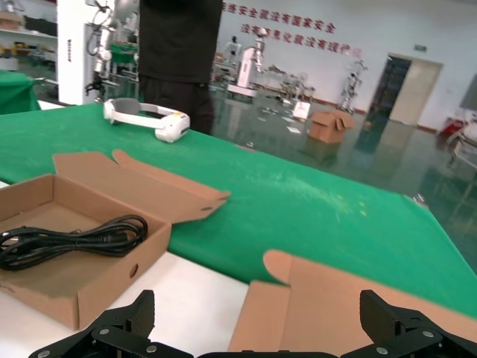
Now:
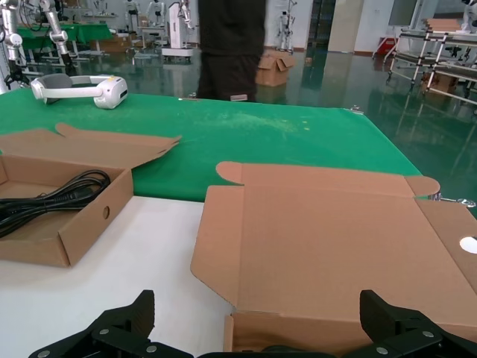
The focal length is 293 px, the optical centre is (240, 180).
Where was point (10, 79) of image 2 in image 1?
[90, 87]
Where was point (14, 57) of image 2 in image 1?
[99, 70]
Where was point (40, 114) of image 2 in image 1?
[103, 133]
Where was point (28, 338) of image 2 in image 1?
out of view
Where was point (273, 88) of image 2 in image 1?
[327, 144]
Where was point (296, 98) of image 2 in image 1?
[346, 159]
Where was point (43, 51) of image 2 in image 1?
[126, 66]
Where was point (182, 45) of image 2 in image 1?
[248, 85]
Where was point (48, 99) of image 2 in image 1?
[115, 121]
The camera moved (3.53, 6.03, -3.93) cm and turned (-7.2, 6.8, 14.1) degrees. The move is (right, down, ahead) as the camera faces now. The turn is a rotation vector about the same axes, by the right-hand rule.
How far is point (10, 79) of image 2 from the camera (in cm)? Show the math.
Same point in image 1: (90, 87)
Lens distortion: small
With the camera's turn undone = (90, 87) rotated by (7.2, -6.8, -14.1) degrees = (9, 86)
Disparity in y = 86 − 79 = 7 px, too small to triangulate
Depth ≈ 213.7 cm
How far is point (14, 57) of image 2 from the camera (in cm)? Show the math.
Same point in image 1: (99, 70)
Lens distortion: small
With the camera's turn undone = (99, 70) rotated by (7.2, -6.8, -14.1) degrees = (13, 64)
Disparity in y = 64 − 57 = 7 px, too small to triangulate
Depth ≈ 202.6 cm
